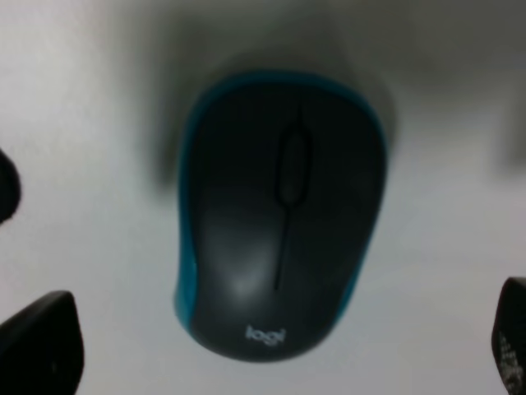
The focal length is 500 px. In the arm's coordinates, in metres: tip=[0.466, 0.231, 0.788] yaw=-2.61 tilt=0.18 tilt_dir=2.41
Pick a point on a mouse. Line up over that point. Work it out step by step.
Mouse: at (283, 160)
Spot straight below the gripper: (277, 290)
Gap right in the picture ≈ 0.002 m
Gap up in the picture ≈ 0.033 m
Picture right, in the arm's axes = (cos(yaw), sin(yaw)) = (cos(-2.61), sin(-2.61)) = (-0.862, -0.507)
Picture up, in the arm's axes = (-sin(yaw), cos(yaw)) = (0.507, -0.862)
Move = gap right × picture right + gap up × picture up = 0.002 × (-0.862, -0.507) + 0.033 × (0.507, -0.862) = (0.015, -0.029) m
New position = tip + move = (0.466, 0.231) + (0.015, -0.029) = (0.481, 0.202) m
Distance to move = √(0.015² + (-0.029)²) = 0.033 m
Lined up to begin with (within 0.02 m)? 0.033 ≥ 0.02, so no
